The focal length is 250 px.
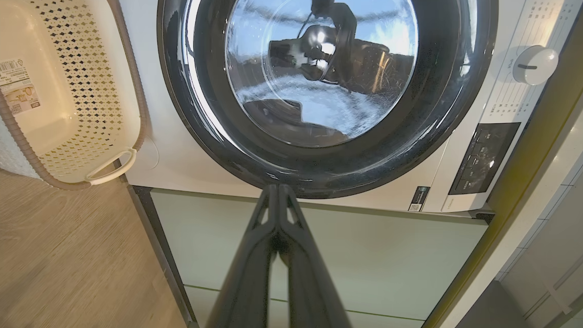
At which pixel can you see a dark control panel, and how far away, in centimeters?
(483,155), 46.2 centimeters

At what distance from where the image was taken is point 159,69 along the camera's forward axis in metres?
0.433

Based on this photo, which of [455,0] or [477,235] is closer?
[455,0]

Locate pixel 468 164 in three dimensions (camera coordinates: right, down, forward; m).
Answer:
(0.326, 0.001, 0.470)

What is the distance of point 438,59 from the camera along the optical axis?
1.230 feet

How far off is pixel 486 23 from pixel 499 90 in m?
0.120

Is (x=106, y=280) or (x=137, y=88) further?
(x=106, y=280)

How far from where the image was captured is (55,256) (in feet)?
1.499

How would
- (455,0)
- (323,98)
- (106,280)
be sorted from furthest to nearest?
(106,280), (323,98), (455,0)

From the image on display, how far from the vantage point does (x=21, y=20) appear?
1.140ft

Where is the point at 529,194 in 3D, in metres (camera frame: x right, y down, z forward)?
(0.437, 0.057, 0.465)

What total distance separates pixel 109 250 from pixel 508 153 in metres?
0.900

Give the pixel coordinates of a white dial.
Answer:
(535, 64)

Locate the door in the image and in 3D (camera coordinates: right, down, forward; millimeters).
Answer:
(464, 79), at (259, -127, 376)

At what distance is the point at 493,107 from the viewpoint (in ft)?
1.351

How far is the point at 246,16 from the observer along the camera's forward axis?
1.276ft

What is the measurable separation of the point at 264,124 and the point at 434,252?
1.584ft

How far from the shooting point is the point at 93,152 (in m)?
0.426

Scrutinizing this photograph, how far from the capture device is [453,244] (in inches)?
22.38

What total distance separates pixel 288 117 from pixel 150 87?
270 millimetres
